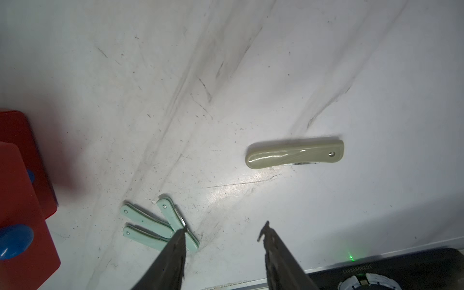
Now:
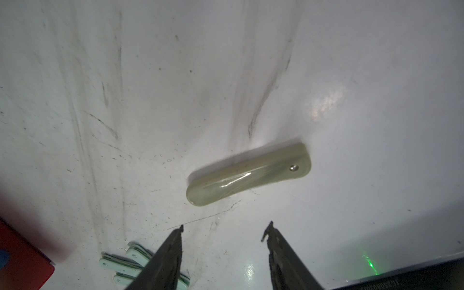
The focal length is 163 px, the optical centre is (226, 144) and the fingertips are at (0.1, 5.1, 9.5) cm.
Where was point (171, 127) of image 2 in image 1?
[256, 106]
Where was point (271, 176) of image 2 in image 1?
[315, 156]
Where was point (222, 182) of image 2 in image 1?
[279, 153]
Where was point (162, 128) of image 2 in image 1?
[248, 105]
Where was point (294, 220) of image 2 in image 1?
[313, 198]
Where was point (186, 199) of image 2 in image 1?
[239, 163]
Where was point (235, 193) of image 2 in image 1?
[284, 164]
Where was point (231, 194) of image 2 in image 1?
[281, 164]
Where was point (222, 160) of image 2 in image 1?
[281, 139]
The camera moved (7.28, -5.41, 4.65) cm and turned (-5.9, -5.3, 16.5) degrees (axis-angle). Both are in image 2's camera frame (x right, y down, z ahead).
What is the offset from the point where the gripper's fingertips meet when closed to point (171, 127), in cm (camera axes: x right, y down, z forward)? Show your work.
Same point in image 1: (256, 106)
Lens distortion: small
With the camera's turn undone = (256, 106) rotated by (5.9, 5.3, -16.5) degrees = (258, 77)
Parallax in x = 258 - 171 = 87 px
Pixels from centre = 258 - 226 = 32 px
Depth = (focal length * move right - pixels from centre * move ahead) / parallax = (163 * 7.28 - 32 * 4.65) / 87 = (1186.64 - 148.8) / 87 = 1037.84 / 87 = 11.9 cm
Right of the camera = (x - centre x) * depth / focal length = (171 - 226) * 11.9 / 163 = -4.0 cm
Down from the camera = (y - centre y) * depth / focal length = (127 - 144) * 11.9 / 163 = -1.2 cm
From the fingertips = (right, down, depth) - fingertips = (-4.0, -1.2, 11.9) - (0.1, 5.1, 9.5) = (-4.1, -6.3, 2.4) cm
Is that point where the fingertips would close? no
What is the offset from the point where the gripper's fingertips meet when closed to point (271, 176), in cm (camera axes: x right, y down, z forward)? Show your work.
Same point in image 1: (315, 156)
Lens distortion: small
With the camera's turn undone = (315, 156) rotated by (5.9, 5.3, -16.5) degrees = (333, 110)
Parallax in y = 110 - 176 = -66 px
Pixels from centre = 110 - 144 = -34 px
Depth = (focal length * move down - pixels from centre * move ahead) / parallax = (163 * (-5.41) - (-34) * 4.65) / (-66) = (-881.83 - (-158.1)) / (-66) = -723.73 / (-66) = 11.0 cm
Right of the camera ~ 3.1 cm
Down from the camera ~ 2.0 cm
From the fingertips = (right, down, depth) - fingertips = (3.1, 2.0, 11.0) - (0.1, 5.1, 9.5) = (3.0, -3.1, 1.5) cm
Is that point where the fingertips would close? no
